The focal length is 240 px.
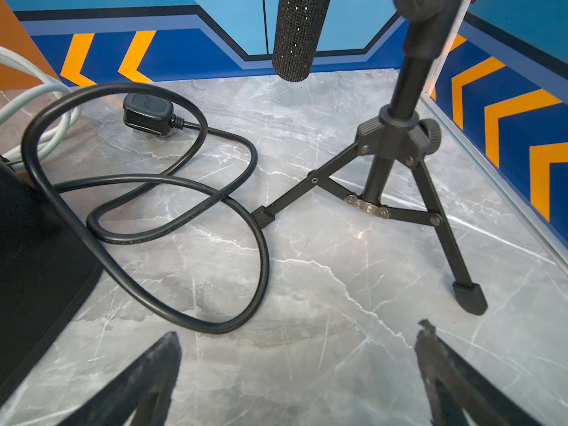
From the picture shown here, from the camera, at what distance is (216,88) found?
0.361m

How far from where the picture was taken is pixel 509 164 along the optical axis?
28.3 cm

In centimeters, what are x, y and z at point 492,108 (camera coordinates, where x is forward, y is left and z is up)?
(29.9, -28.0, 13.1)

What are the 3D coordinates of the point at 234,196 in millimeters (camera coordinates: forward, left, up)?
(231, 46, 15)

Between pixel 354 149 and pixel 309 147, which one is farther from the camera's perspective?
pixel 309 147

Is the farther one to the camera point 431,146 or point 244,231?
point 244,231

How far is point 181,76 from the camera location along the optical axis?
0.408 meters

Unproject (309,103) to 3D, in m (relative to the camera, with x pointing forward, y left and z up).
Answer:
(0.328, -0.036, 0.143)

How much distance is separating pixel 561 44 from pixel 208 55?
443mm

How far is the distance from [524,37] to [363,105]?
187 millimetres

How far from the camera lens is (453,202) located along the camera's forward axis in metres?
0.217

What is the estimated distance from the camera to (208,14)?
353 mm

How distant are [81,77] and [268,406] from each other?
1.659ft

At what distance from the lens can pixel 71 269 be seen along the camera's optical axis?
17.1 cm

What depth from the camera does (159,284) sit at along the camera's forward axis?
0.604ft

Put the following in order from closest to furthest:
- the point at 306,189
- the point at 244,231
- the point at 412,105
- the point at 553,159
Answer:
the point at 412,105
the point at 306,189
the point at 244,231
the point at 553,159

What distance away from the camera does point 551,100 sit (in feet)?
0.761

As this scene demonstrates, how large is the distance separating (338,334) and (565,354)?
14.5cm

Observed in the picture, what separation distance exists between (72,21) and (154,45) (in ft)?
0.327

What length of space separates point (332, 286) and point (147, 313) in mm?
131

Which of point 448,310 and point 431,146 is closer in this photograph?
point 431,146

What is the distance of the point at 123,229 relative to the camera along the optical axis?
214 millimetres

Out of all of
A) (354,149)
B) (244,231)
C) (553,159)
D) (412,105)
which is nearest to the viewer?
(412,105)
